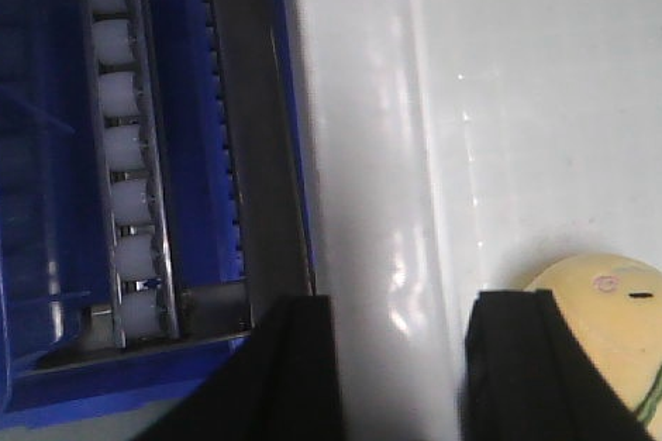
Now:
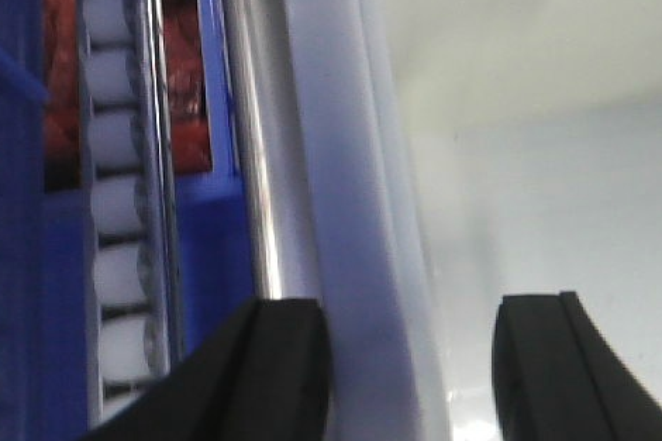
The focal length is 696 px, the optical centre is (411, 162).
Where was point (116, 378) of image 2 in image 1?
[109, 57]
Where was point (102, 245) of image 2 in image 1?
out of view
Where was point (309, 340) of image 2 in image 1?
on the gripper
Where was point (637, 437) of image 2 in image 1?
on the gripper
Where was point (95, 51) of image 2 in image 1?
out of view
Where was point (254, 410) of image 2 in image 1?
on the gripper
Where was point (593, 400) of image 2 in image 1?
on the gripper
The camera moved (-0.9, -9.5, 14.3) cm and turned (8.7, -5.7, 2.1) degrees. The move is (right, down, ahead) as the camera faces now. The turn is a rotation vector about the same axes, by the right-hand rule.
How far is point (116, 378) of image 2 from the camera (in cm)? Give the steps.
In image 1: (109, 57)
Lens distortion: small
Without the rotation = (109, 57) rotated by (-8.7, 5.7, -2.1) degrees = (189, 175)
Disparity in y = 175 - 378 = -203 px
Pixels from centre = 175 - 162 = 13 px
Depth = (focal length × move down - pixels from centre × move ahead) / disparity = (696 × (-9.5) - 13 × 14.3) / (-203) = (-6612 - 185.9) / (-203) = -6797.9 / (-203) = 33.5 cm
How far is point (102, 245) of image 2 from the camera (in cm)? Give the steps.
In image 1: out of view, so can't triangulate
Depth ≈ 36.4 cm
